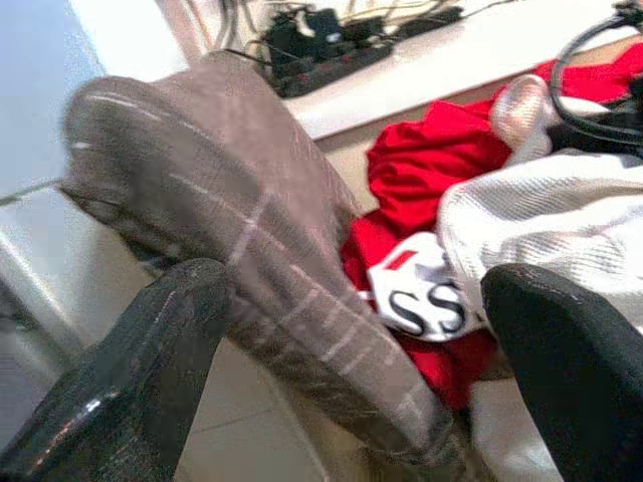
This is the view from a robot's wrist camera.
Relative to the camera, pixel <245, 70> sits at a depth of 439 mm.
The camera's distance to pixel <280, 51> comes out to 820 mm.
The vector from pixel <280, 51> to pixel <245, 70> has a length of 432 mm.
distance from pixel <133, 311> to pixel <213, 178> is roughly 119 mm
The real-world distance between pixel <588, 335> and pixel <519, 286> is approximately 20 mm.
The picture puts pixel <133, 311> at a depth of 69 mm.
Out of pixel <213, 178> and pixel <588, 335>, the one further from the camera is pixel <213, 178>.
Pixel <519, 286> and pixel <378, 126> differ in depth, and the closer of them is pixel <519, 286>.
